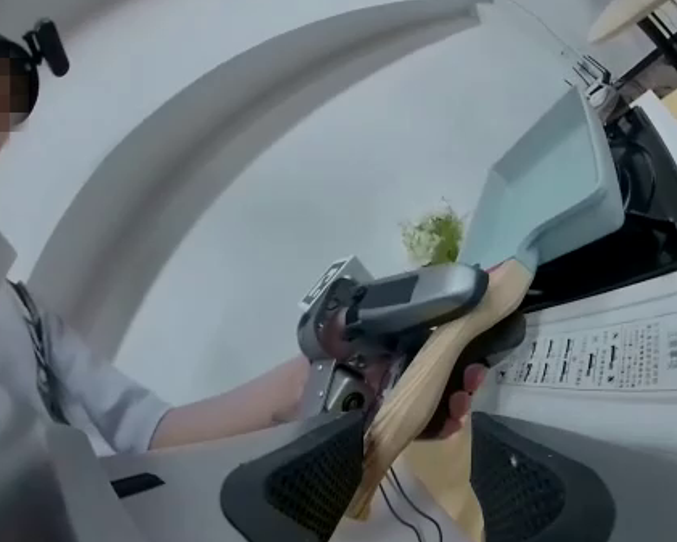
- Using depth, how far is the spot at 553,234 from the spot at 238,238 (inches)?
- About 20.3 in
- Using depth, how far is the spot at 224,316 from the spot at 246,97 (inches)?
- About 21.7 in
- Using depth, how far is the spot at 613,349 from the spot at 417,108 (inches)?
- About 33.3 in
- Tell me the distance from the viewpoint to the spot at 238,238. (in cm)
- About 50.3 cm
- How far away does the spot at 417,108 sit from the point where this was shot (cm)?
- About 68.8 cm
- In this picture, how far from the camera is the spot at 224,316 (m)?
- About 0.453 m
